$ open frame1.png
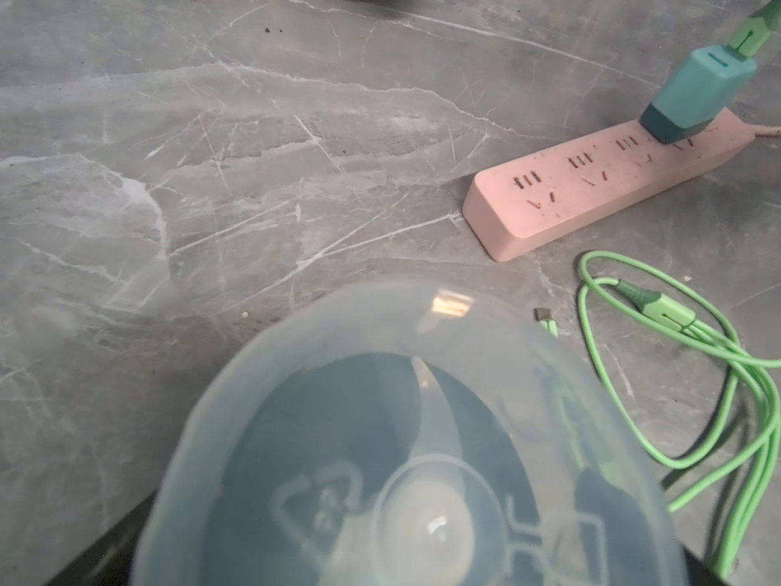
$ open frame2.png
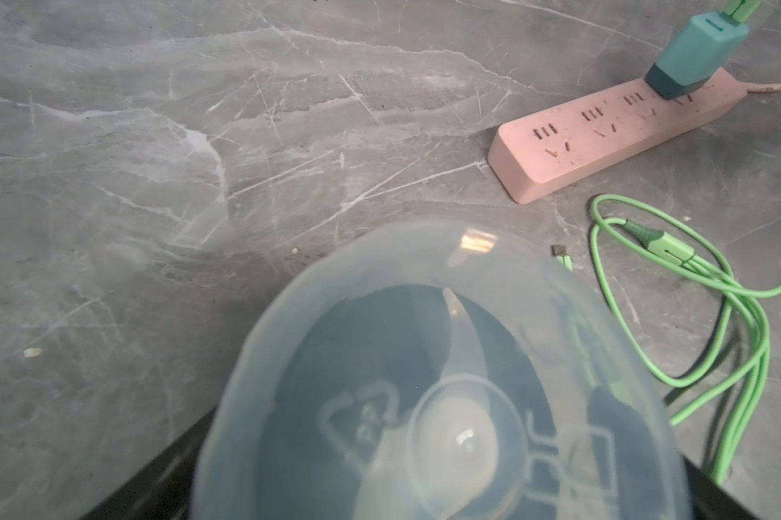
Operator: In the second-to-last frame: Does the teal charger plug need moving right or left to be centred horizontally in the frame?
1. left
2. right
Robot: 1.
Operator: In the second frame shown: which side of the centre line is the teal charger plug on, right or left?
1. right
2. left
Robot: 1.
